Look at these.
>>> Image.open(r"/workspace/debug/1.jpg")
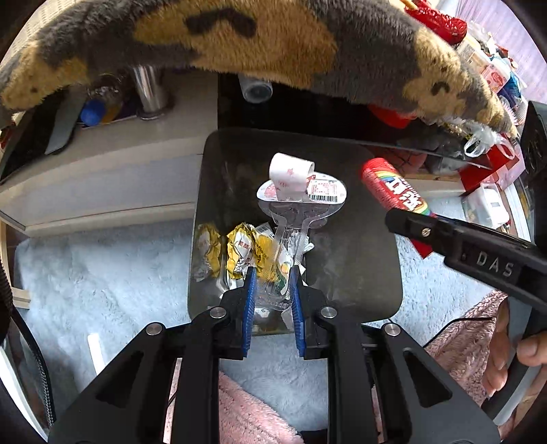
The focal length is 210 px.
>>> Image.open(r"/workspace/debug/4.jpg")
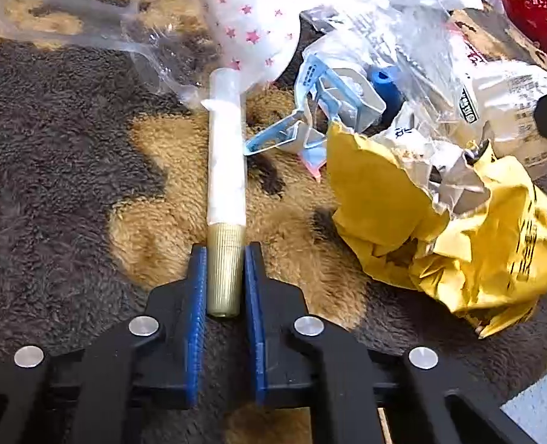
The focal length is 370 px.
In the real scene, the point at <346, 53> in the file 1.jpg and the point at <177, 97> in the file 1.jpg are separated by 205 mm, point to point.
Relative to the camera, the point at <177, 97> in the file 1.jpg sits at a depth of 211 mm.
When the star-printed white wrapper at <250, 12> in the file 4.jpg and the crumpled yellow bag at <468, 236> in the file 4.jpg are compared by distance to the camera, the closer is the crumpled yellow bag.
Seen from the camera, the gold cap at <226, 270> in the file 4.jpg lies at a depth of 119 mm.
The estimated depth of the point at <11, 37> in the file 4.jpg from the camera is 147 mm.
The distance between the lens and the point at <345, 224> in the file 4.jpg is 133 mm.
